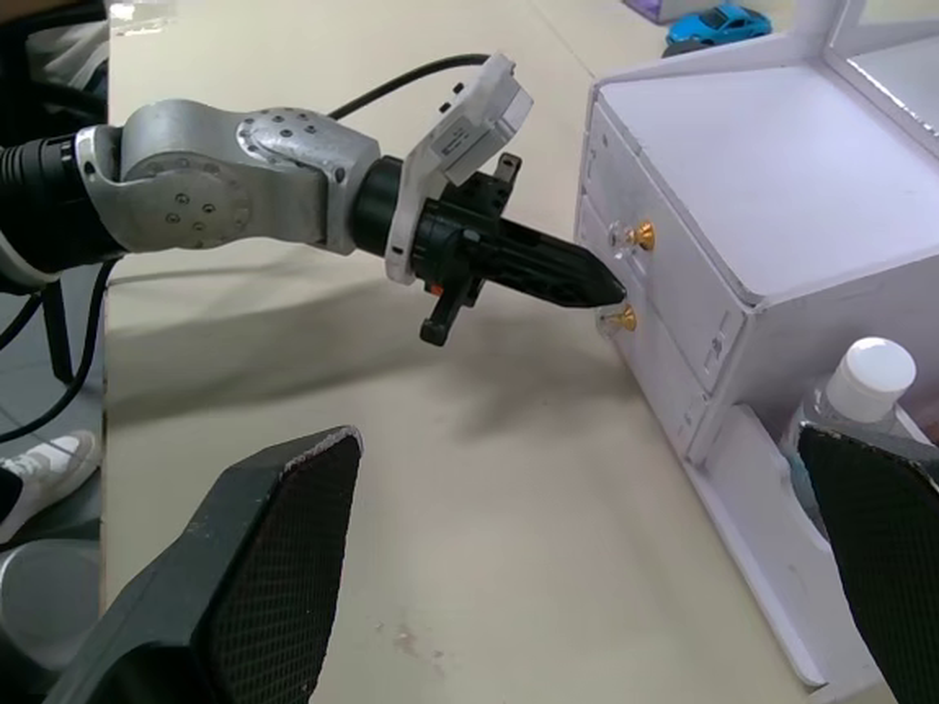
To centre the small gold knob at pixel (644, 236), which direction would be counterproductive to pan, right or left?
Left
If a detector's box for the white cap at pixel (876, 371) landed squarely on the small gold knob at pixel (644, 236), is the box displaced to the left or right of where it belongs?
Left
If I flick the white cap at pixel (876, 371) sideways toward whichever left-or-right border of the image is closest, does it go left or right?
Right
